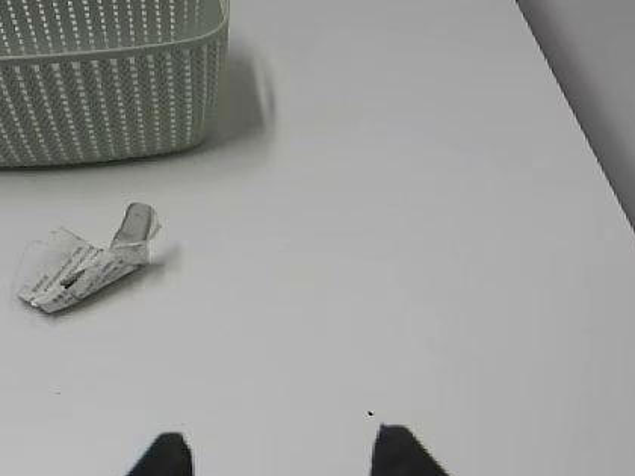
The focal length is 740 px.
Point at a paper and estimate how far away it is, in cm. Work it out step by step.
Pixel: (70, 269)
Edges: (19, 293), (156, 216)
Apparent size = sqrt((156 - 19)^2 + (293 - 216)^2) = 157 px
Physical size ≈ 9.3 cm
Distance = focal length * physical size / apparent size = 740 * 9.3 / 157 = 43.8 cm
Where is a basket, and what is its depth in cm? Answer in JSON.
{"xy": [29, 82], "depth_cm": 44.5}
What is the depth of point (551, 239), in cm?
47.3
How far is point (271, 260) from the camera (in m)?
0.46
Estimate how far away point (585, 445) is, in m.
0.38
